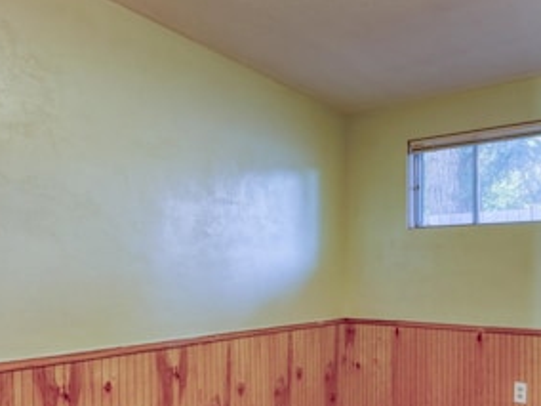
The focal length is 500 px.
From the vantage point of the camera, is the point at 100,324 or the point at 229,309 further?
the point at 229,309

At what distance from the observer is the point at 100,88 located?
2.52 meters

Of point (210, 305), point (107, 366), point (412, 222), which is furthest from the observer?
point (412, 222)

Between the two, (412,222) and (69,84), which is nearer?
(69,84)

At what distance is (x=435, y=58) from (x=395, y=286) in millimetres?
1505

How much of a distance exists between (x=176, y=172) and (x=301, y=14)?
0.97 m

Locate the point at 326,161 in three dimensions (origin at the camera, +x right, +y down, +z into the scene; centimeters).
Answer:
(42, -28, 364)

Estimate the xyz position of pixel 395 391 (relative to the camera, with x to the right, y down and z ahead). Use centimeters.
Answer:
(84, 129, 320)

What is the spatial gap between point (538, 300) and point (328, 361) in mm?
1510

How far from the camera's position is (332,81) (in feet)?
10.6

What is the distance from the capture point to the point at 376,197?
11.7 feet

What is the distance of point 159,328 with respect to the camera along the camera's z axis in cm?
259

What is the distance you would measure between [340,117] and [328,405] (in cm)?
208

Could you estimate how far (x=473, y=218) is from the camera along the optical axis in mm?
3038

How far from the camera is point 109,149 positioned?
251 centimetres

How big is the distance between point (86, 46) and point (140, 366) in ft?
4.66

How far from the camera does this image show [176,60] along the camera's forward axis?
2816 mm

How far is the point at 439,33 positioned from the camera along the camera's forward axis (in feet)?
8.03

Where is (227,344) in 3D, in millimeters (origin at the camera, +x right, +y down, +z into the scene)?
(-219, 789, 2830)

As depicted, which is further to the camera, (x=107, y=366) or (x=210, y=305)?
(x=210, y=305)

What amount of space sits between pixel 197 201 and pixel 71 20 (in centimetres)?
91

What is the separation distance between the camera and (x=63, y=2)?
245 cm

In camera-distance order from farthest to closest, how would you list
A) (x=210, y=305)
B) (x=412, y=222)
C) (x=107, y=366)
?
(x=412, y=222), (x=210, y=305), (x=107, y=366)
